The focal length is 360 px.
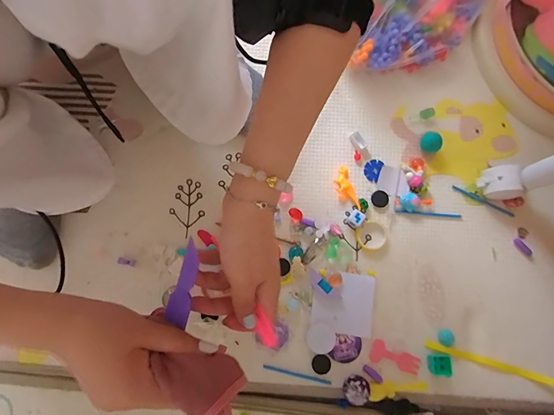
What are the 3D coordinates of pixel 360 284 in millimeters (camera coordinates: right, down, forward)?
(97, 91, 428)

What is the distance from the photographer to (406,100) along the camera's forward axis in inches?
18.99

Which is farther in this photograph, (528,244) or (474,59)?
(474,59)

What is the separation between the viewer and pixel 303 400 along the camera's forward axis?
0.406 m

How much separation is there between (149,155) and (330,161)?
9.18 inches

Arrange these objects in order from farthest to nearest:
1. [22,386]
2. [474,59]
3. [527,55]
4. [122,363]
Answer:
[474,59], [527,55], [22,386], [122,363]

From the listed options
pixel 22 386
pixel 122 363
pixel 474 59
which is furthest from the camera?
pixel 474 59

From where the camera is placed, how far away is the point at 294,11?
256 mm

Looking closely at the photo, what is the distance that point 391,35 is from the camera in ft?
1.497

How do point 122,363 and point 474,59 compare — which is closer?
point 122,363

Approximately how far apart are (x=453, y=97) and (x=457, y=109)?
1.7 cm

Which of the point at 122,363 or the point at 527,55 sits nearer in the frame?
the point at 122,363

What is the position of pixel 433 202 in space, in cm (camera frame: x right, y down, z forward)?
(19.2, -0.7, 45.3)

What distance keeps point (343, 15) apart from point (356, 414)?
392mm

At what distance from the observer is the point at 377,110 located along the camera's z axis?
18.89 inches

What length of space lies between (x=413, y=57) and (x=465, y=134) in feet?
0.395

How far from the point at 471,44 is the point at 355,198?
10.59 inches

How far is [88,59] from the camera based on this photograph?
1.548 ft

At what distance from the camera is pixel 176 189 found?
45.3 cm

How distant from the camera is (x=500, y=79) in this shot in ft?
1.588

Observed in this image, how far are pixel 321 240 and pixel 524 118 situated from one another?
30.9 centimetres

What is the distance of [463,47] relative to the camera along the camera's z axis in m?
0.499

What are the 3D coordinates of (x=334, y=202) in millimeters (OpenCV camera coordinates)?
(71, -6, 455)
